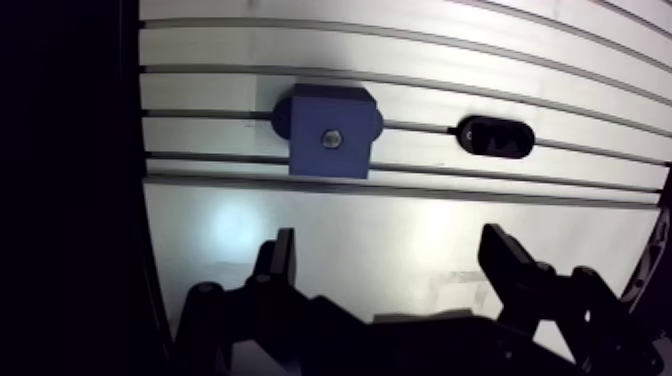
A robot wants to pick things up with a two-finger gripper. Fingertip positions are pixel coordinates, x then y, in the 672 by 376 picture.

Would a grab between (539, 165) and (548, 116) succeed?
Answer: No

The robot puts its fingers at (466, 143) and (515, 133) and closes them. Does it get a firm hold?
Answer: No

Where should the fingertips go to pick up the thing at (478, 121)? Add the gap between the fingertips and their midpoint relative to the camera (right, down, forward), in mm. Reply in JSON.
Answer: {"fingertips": [[488, 164], [494, 110]], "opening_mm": 65, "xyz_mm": [197, -62, 411]}

